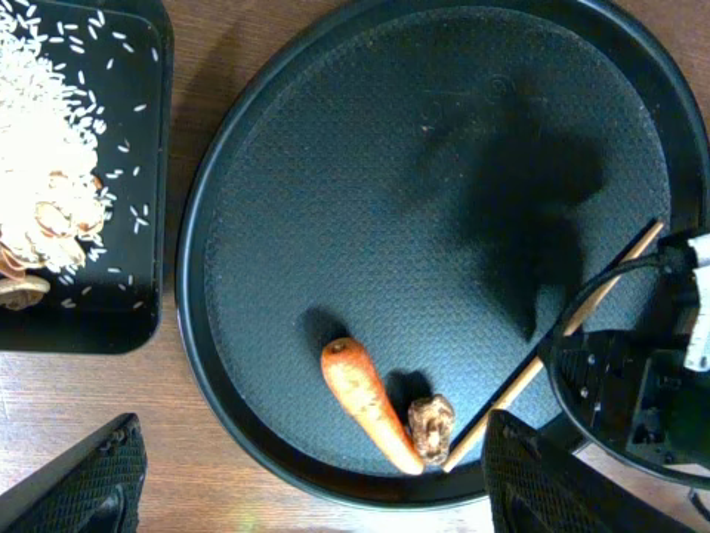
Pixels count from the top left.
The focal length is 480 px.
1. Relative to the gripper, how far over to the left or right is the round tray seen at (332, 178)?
0.9 cm to the right
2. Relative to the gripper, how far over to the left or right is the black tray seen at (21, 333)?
16.6 cm to the left
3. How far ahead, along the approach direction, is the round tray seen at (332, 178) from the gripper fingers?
About 21.4 cm
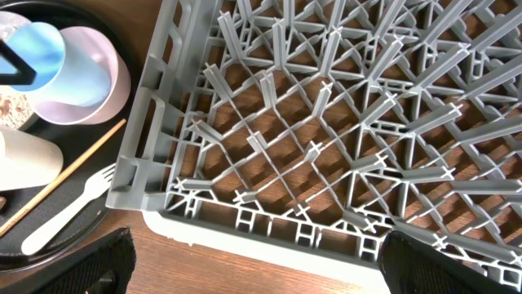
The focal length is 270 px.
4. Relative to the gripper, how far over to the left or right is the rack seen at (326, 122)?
8.0 cm to the right
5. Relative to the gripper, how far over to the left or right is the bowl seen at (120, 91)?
17.5 cm to the left
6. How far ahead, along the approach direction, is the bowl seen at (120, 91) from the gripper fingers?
About 25.6 cm
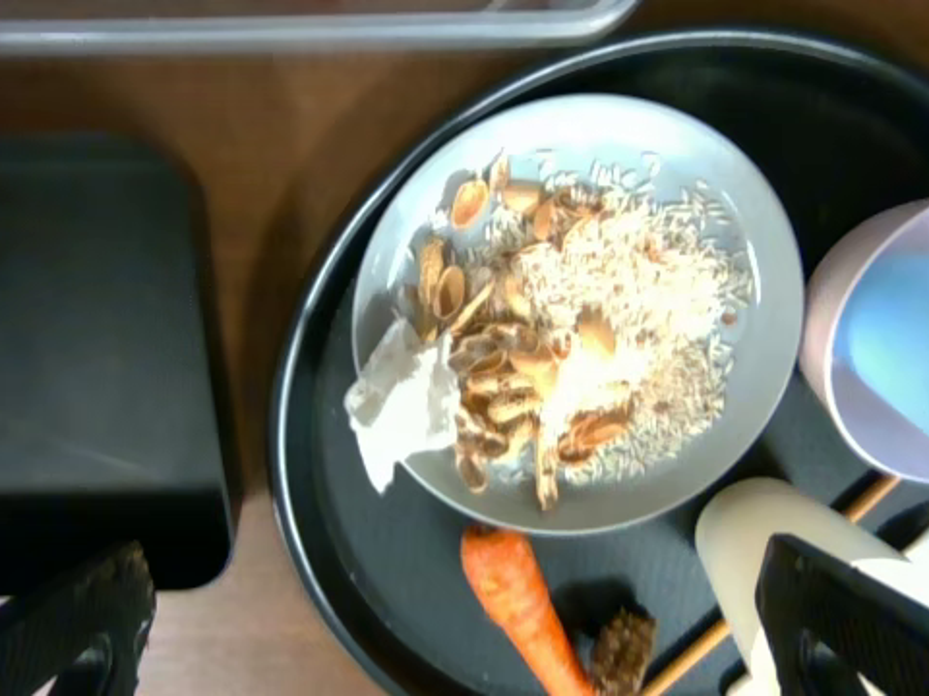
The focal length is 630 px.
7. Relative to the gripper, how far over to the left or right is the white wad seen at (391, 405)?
2.5 cm to the left
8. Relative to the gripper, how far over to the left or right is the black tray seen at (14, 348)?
19.7 cm to the left
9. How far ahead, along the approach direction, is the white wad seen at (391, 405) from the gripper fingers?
About 13.1 cm
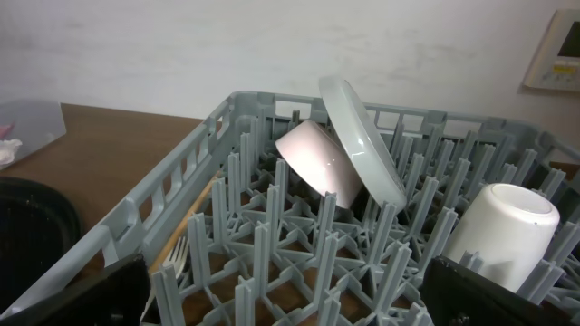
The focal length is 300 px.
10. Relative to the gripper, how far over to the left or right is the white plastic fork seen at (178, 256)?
10.4 cm to the left
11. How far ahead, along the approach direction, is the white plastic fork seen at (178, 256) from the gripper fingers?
About 14.4 cm
